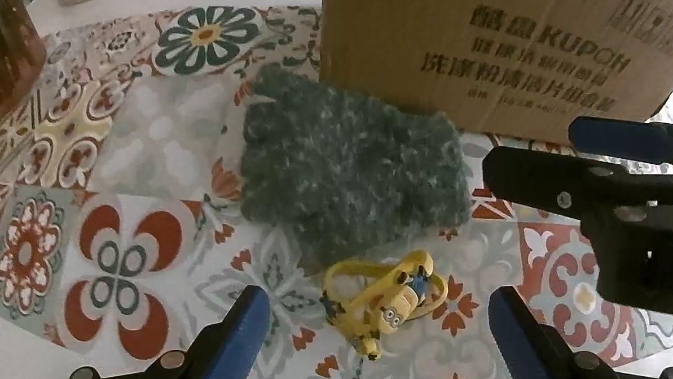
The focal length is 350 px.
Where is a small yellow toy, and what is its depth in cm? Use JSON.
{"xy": [400, 296], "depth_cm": 14.4}
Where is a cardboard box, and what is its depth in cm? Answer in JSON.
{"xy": [482, 0], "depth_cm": 13.1}
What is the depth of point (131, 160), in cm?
17.9
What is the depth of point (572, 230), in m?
0.20
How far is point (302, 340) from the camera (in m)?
0.15
